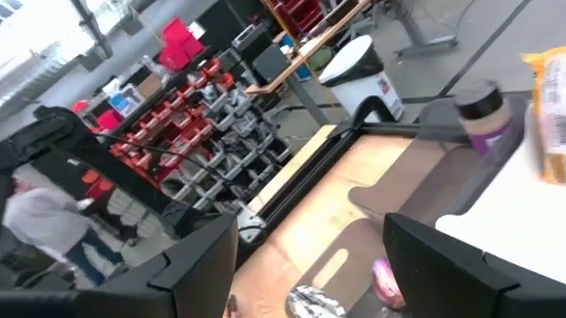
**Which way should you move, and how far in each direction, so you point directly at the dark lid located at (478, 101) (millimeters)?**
right by 197 and up by 10

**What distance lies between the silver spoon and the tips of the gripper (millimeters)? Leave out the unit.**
260

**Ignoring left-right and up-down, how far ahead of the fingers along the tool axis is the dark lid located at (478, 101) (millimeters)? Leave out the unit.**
237

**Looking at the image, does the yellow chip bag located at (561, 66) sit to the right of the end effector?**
Yep

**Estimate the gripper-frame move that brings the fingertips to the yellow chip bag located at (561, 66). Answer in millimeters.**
right by 239, up by 46 and forward by 197

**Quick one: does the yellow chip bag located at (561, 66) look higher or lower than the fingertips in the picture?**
Higher

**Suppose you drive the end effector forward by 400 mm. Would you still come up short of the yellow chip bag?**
Nope

